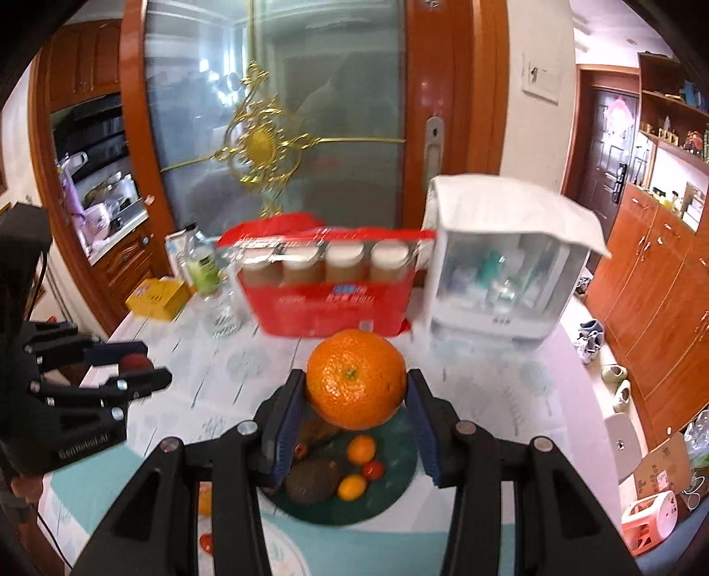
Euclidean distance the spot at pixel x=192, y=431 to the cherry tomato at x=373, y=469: 30.2 cm.
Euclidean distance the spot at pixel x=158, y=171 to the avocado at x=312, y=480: 75.1 cm.
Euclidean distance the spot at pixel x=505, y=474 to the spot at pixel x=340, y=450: 33.0 cm.
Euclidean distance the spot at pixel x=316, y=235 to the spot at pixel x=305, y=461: 31.0 cm.
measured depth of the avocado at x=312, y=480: 27.1 cm.
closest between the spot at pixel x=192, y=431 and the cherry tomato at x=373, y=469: The cherry tomato at x=373, y=469.
